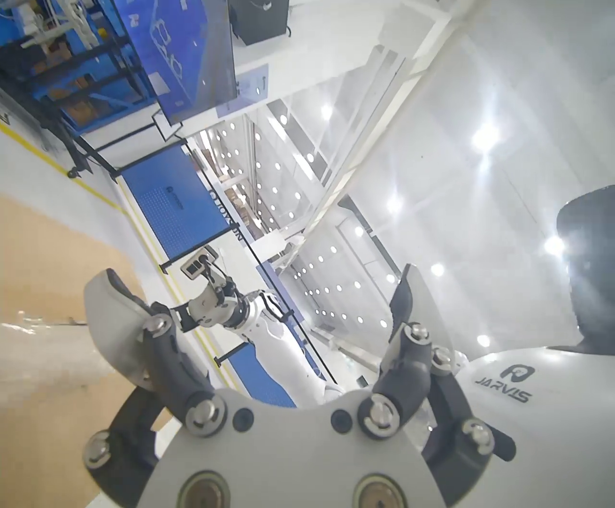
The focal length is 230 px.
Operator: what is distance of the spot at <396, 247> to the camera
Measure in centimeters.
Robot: Maybe 555.6 cm.
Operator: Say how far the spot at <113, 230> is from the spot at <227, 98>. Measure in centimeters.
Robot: Looks like 187.1 cm.
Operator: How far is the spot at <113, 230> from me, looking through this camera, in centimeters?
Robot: Roughly 229.2 cm.
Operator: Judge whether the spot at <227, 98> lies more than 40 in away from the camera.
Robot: yes
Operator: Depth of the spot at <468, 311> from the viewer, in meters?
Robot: 4.669 m from the camera.
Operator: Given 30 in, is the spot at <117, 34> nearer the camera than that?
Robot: no
